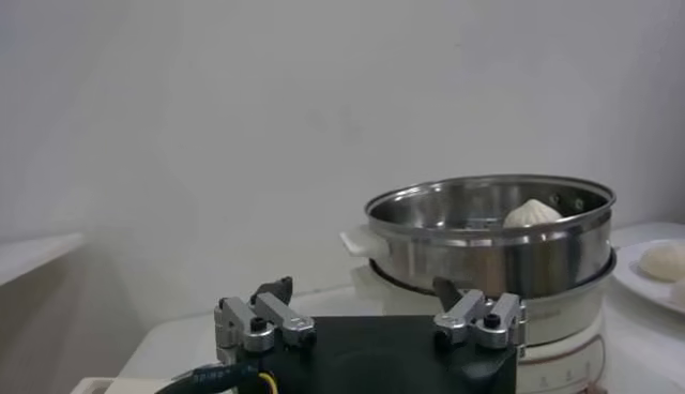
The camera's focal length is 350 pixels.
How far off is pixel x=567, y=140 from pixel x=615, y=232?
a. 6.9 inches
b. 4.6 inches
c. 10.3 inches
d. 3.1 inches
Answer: c. 10.3 inches
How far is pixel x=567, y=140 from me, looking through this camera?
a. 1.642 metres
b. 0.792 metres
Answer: b. 0.792 metres
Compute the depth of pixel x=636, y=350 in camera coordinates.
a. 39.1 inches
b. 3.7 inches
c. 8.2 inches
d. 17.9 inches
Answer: d. 17.9 inches
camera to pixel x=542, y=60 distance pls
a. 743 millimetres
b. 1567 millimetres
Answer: a. 743 millimetres
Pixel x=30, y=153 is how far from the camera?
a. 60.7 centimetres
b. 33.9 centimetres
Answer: a. 60.7 centimetres
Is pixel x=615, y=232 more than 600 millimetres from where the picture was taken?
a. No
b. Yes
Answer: b. Yes
